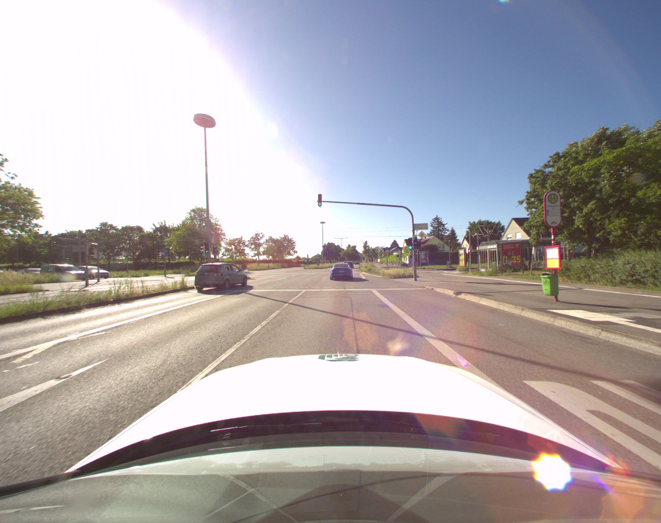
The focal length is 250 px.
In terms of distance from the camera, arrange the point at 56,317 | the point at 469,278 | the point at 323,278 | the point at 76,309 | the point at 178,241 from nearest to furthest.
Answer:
the point at 56,317 < the point at 76,309 < the point at 469,278 < the point at 323,278 < the point at 178,241

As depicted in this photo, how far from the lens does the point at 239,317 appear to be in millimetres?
6650

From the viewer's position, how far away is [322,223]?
67.5 metres

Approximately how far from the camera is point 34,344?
182 inches

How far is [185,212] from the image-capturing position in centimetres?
5004

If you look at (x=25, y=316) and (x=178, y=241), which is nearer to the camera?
(x=25, y=316)

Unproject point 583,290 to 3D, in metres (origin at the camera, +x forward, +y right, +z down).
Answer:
(10.14, 10.19, 1.23)

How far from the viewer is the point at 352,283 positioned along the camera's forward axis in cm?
1688

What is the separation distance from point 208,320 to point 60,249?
76.8 m

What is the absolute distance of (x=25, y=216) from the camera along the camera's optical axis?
23.6 meters

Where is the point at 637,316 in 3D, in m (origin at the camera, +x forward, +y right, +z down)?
(5.56, 6.80, 1.25)

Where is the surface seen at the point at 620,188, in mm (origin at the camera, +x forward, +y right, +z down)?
(15228, 17584, -4325)

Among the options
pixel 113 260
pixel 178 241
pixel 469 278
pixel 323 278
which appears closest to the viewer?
pixel 469 278

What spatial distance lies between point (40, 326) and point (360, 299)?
8.84m

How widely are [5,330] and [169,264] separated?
7372 cm

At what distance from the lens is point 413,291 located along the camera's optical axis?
1219cm

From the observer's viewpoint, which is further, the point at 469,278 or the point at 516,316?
the point at 469,278

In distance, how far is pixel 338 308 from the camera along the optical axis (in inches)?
309

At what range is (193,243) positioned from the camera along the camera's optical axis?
4671 cm

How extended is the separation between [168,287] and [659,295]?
2089 cm

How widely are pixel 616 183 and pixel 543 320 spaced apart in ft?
42.0

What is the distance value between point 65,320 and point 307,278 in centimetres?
1607

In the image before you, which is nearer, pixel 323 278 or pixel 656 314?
pixel 656 314
